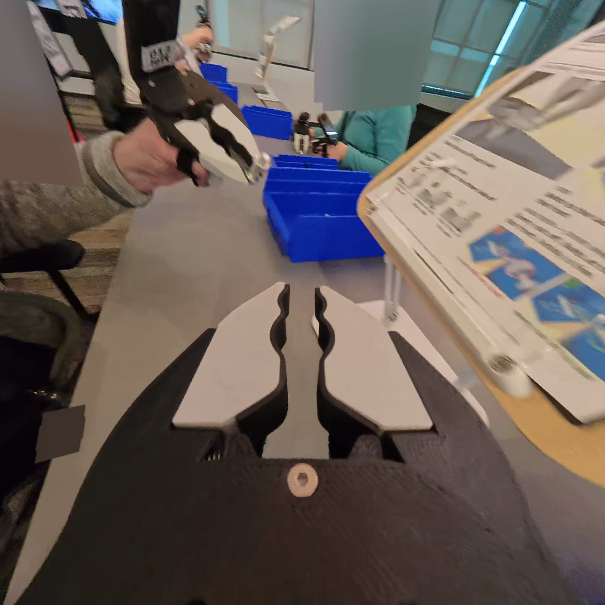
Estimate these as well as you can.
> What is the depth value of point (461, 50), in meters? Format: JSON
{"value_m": 4.27}
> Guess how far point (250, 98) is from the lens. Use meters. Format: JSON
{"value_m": 1.98}
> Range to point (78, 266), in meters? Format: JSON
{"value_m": 1.45}
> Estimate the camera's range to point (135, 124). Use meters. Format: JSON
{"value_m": 1.78}
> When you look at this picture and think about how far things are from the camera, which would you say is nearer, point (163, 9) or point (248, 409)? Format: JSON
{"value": "point (248, 409)"}
